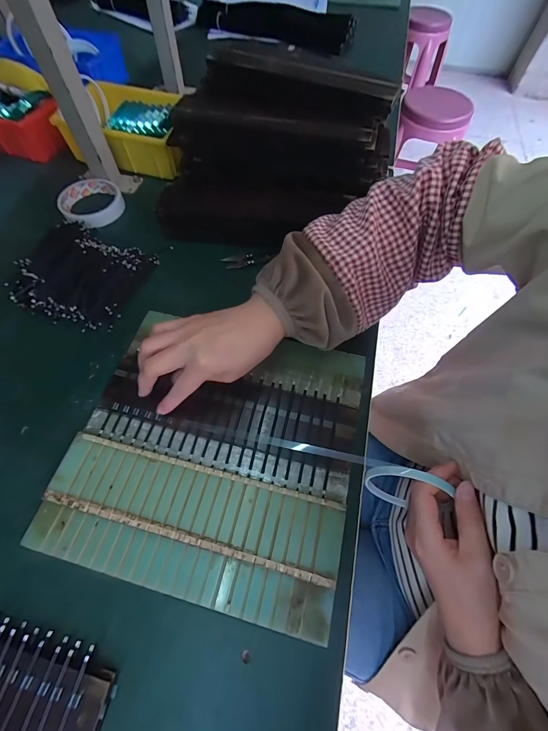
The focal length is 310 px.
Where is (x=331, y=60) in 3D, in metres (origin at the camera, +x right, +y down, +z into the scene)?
(0.131, -0.686, 0.688)

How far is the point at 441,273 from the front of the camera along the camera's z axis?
1.004ft

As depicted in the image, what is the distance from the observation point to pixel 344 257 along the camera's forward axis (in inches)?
10.67

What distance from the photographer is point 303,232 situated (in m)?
0.297

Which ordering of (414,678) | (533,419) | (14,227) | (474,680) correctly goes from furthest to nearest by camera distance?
1. (14,227)
2. (414,678)
3. (474,680)
4. (533,419)

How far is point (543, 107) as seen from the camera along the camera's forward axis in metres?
1.845

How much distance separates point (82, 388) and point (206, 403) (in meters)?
0.140

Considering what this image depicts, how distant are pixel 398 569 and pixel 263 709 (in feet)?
0.745

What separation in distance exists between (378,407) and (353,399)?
213 millimetres

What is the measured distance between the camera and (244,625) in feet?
0.788

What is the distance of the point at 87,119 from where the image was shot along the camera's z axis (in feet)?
1.337

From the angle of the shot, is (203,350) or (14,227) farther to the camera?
(14,227)

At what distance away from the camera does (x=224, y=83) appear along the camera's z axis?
16.65 inches

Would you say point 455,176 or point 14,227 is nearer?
point 455,176

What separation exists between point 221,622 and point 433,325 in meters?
1.310

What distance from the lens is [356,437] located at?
0.998 ft

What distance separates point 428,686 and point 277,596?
0.236m

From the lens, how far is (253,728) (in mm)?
217

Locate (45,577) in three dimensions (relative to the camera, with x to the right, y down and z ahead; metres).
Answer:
(-0.190, 0.176, 0.254)

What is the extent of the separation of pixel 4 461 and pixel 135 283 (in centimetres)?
24.0

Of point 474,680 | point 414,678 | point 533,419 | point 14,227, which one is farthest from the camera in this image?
point 14,227

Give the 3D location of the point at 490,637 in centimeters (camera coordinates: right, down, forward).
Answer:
(16.1, 20.2, 22.7)

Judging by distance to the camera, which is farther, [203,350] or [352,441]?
[352,441]
